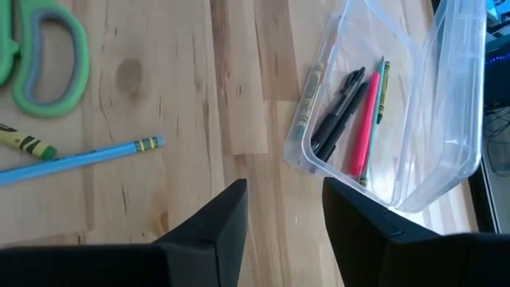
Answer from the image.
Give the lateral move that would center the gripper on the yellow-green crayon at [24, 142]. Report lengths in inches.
5.6 in to the left

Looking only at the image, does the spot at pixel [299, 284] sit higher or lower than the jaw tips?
lower

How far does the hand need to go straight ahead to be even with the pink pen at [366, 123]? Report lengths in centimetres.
around 18.5 cm

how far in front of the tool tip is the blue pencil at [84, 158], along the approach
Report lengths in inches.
around 1.9 in

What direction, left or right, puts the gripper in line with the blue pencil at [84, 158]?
left

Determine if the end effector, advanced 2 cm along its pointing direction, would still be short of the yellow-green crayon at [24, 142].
yep

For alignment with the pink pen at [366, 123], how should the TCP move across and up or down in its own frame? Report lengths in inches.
4.3 in to the right, then 1.0 in down

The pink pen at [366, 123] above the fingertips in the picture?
yep

